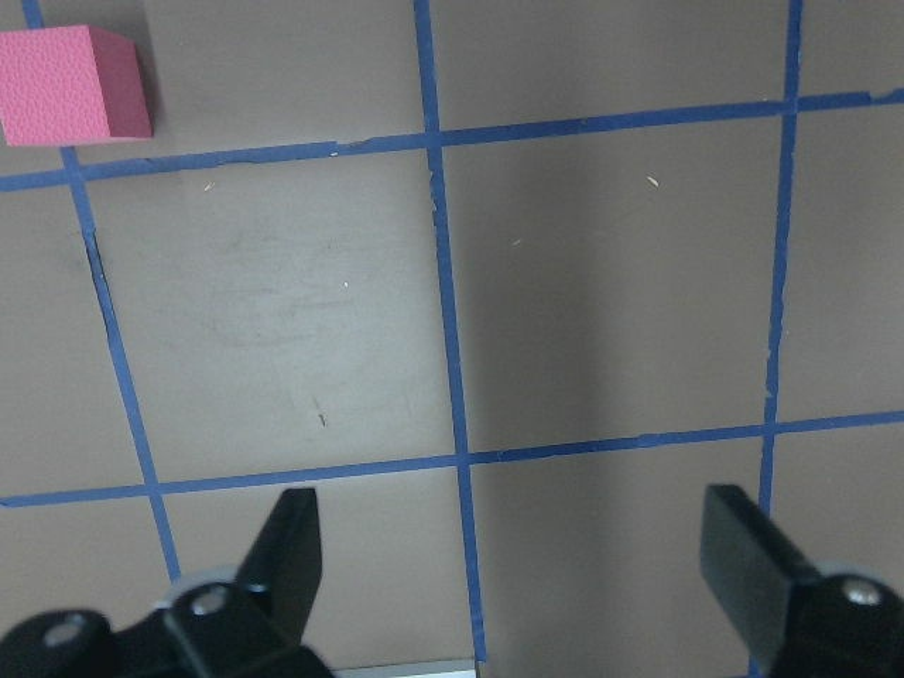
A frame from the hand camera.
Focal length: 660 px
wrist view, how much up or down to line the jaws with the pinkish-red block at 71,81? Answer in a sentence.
That's 13 cm up, gripper frame.
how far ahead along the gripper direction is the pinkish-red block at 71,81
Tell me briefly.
Looks like 23 cm.
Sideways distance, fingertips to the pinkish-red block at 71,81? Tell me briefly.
Roughly 23 cm left.
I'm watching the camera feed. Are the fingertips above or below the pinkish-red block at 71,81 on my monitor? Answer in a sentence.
The fingertips appear below the pinkish-red block at 71,81 in the photo.
